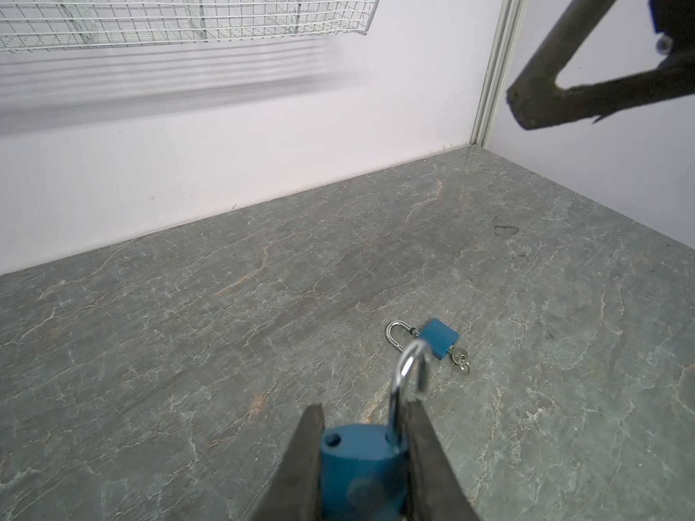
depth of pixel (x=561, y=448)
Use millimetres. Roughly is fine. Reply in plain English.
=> The depth is 266 millimeters.
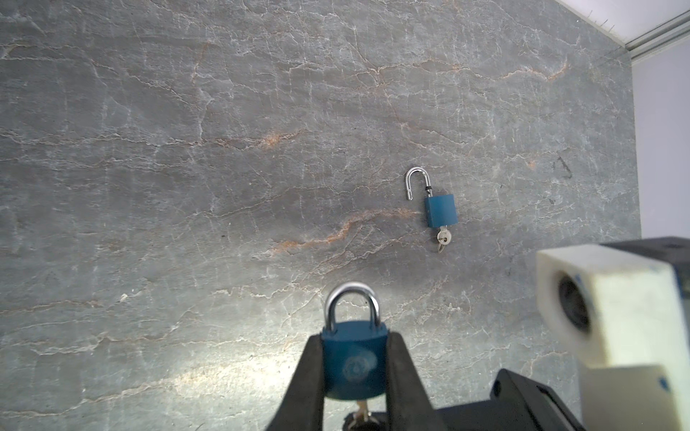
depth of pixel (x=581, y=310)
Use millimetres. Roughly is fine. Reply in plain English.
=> The depth is 81 millimeters.
